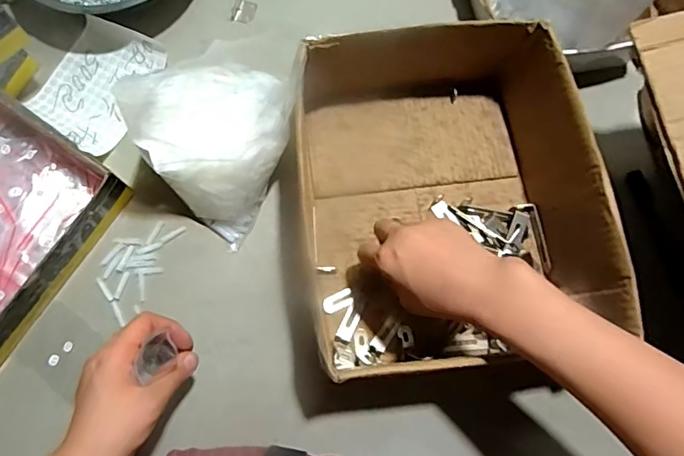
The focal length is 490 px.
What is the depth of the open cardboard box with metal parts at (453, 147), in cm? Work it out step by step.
Opposite edges: (437, 24), (483, 364)
Actual span ≈ 34.1 cm
Apparent span = √((483 − 437)² + (364 − 24)²) = 343 px
Distance = focal length × actual span ÷ apparent span = 490 × 34.1 ÷ 343 = 48.7 cm
